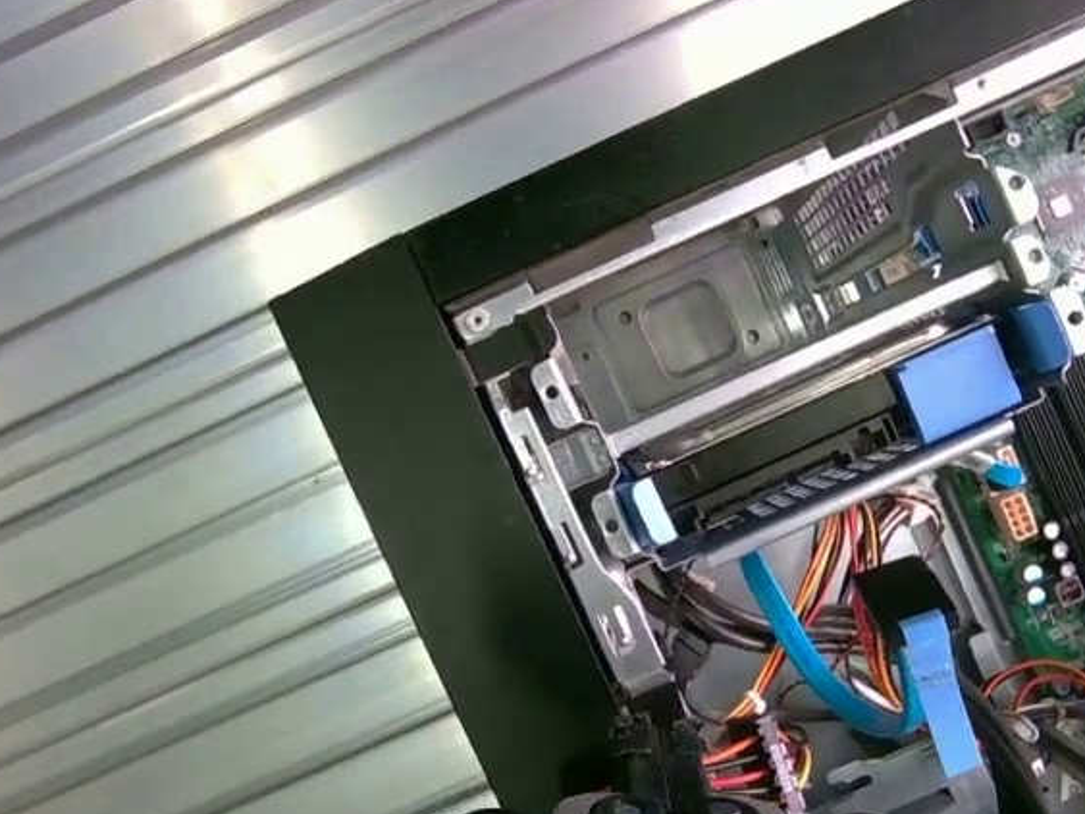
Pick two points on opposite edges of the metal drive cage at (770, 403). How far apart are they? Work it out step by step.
True span ≈ 13.6 cm
Edges: (539, 509), (1048, 278)
Span in the image = sqrt((1048 - 539)^2 + (509 - 278)^2) = 559 px
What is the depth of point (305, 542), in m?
0.350
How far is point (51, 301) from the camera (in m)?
0.347
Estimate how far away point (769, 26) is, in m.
0.340
